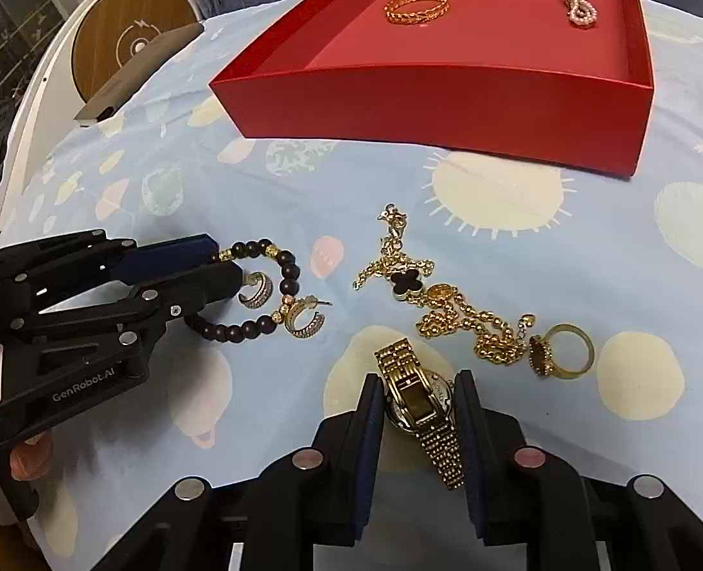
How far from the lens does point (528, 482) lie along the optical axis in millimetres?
67

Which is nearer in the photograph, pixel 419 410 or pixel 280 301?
pixel 419 410

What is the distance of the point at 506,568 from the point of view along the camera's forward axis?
0.310 ft

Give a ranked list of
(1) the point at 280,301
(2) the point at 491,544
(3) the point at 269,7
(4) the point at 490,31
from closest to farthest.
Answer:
1. (2) the point at 491,544
2. (1) the point at 280,301
3. (4) the point at 490,31
4. (3) the point at 269,7

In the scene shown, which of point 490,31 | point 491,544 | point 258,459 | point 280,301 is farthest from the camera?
point 490,31

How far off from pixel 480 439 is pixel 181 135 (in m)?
0.32

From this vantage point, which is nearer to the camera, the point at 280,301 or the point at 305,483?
the point at 305,483

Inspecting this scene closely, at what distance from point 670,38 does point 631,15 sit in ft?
0.22

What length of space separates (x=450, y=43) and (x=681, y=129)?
0.17 metres

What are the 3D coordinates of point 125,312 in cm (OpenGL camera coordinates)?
(-8.4, -1.0, -12.9)

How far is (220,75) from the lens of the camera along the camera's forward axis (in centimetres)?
21.8

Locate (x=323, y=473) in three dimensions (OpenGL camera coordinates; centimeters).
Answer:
(-0.7, -4.0, -7.7)

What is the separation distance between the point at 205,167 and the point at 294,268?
0.13m

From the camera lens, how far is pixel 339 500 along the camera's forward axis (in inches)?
2.85

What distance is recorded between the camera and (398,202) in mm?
178

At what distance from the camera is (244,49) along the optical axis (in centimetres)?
22.7

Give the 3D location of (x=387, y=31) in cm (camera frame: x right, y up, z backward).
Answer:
(2.1, 20.5, -27.2)

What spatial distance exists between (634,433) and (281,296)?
151mm

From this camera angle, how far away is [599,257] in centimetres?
13.2

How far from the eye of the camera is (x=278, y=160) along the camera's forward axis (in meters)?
0.23

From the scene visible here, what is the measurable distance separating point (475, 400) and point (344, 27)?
0.33 metres

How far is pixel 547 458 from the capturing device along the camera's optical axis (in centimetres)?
7.1

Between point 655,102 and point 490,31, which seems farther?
point 490,31
